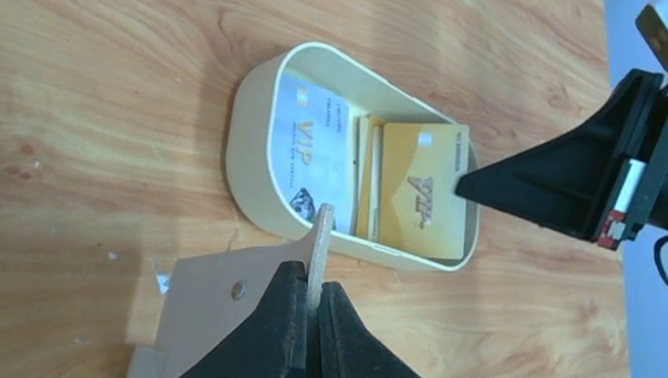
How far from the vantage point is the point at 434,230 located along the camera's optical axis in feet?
1.30

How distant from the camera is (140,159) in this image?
283 millimetres

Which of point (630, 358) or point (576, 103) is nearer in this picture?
point (576, 103)

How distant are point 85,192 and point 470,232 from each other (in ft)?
0.84

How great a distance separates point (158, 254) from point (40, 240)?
5.5cm

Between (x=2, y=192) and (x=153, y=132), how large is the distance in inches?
3.02

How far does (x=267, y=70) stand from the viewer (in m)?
0.29

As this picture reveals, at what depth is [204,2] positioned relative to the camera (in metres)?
0.32

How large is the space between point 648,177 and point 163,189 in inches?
9.96

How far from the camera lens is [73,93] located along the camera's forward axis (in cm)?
26.3

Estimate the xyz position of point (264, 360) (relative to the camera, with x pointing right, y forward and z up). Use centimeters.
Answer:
(-1.1, 8.9, -2.6)

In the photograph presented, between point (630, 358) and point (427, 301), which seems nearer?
point (427, 301)

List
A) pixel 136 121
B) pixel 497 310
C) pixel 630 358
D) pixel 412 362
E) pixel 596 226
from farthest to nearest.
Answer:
pixel 630 358, pixel 497 310, pixel 412 362, pixel 596 226, pixel 136 121

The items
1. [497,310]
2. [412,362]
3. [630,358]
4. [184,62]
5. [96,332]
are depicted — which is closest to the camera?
[96,332]

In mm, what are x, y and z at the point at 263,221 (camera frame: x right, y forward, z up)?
(-37, 312, -17)

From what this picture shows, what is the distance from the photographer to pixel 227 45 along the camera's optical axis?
13.01 inches

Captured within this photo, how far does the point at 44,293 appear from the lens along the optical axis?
24.2 cm

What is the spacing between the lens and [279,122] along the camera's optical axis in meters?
0.33

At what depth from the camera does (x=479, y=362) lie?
0.47 meters

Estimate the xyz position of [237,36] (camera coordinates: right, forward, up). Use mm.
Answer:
(-55, 336, 85)

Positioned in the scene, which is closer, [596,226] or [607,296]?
[596,226]

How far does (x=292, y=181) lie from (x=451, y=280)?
7.19 inches

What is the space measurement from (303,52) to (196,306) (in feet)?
0.53
